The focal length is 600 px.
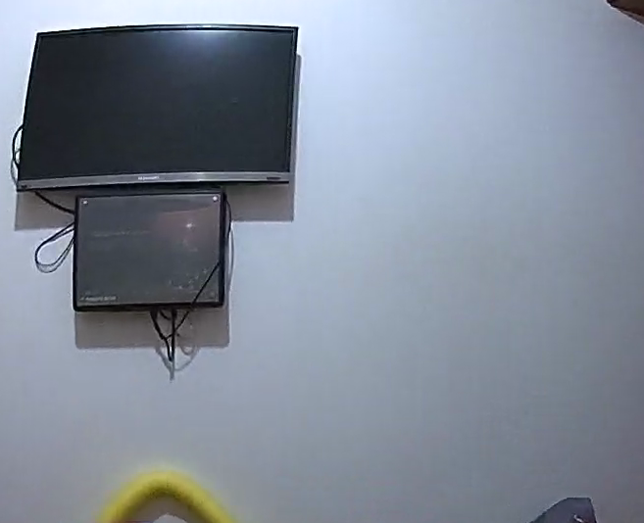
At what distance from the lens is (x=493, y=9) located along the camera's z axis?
1.738 m

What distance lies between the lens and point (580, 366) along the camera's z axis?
67.30 inches

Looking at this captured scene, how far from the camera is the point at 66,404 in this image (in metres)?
1.452

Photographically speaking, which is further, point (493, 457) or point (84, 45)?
point (493, 457)

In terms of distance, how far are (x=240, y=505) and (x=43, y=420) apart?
58.1 centimetres

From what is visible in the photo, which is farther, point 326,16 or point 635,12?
point 635,12

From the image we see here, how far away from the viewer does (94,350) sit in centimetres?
147.6

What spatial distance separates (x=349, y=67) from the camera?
5.405 ft

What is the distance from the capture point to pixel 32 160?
1.413 meters

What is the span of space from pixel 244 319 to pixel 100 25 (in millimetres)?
932

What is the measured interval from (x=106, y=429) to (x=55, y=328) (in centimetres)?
29.2

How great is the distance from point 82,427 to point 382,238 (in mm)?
943

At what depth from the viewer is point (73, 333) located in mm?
1471

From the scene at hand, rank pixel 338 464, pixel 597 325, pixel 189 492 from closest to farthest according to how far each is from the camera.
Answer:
pixel 189 492 < pixel 338 464 < pixel 597 325

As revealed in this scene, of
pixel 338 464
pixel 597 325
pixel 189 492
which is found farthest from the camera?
pixel 597 325

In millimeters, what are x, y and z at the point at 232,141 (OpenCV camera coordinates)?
(-230, -306, 1505)

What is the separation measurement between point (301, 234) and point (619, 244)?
3.305ft

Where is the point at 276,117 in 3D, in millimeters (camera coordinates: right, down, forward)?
(-123, -373, 1529)

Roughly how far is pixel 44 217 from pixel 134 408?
0.554 metres

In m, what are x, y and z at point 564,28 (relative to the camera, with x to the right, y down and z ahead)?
(0.750, -0.799, 1.780)

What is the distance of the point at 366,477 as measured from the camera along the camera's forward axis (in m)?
1.571

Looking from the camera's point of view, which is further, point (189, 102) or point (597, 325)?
point (597, 325)

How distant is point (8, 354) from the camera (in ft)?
4.703
